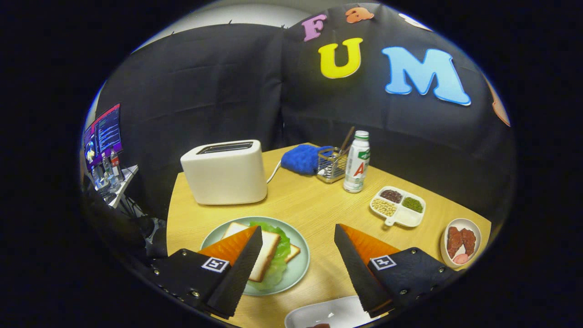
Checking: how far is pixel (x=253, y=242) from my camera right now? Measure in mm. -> approx. 113mm
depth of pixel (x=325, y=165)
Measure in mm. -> approx. 476mm
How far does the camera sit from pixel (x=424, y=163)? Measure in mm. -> approx. 395mm
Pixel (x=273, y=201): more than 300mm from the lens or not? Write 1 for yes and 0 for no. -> 1
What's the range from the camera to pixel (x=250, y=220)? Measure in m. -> approx. 0.281m
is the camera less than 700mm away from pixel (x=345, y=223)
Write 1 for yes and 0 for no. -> 1
